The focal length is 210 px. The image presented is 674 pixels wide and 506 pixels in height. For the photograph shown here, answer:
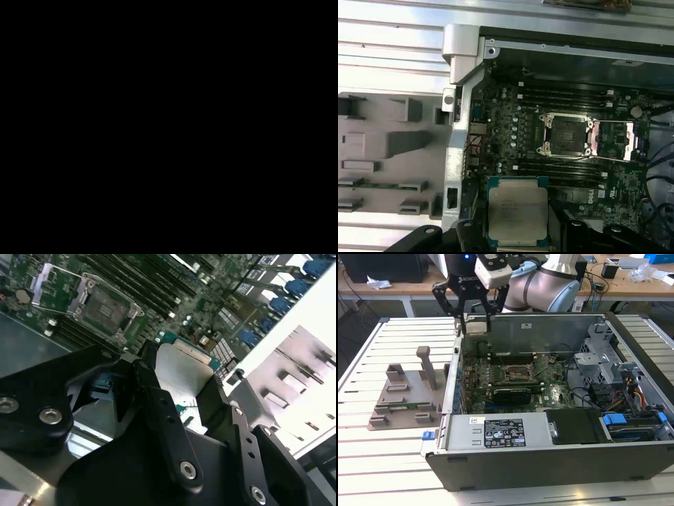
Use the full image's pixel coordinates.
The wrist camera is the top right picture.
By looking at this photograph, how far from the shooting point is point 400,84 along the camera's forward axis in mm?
362

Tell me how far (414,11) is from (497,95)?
20.8cm

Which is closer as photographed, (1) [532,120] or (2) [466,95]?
(2) [466,95]

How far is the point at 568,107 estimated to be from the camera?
35.5 centimetres

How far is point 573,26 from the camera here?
37.2 cm

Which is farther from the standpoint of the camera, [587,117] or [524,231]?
[587,117]

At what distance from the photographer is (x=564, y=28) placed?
14.57 inches

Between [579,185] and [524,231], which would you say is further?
[579,185]

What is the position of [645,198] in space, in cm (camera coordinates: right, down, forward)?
(24.4, 12.1, 35.8)

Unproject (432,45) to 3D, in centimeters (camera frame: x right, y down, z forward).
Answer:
(-12.7, -14.6, 36.2)

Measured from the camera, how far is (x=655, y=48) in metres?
0.204

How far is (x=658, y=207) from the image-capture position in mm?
372

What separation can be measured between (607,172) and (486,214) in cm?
28.5

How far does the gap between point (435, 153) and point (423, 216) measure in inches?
4.55

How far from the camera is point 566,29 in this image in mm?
370

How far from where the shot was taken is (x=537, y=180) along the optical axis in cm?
15.8

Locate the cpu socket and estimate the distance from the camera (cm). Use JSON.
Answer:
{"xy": [566, 136], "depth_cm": 35.4}

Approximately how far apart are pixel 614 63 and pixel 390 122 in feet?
1.147
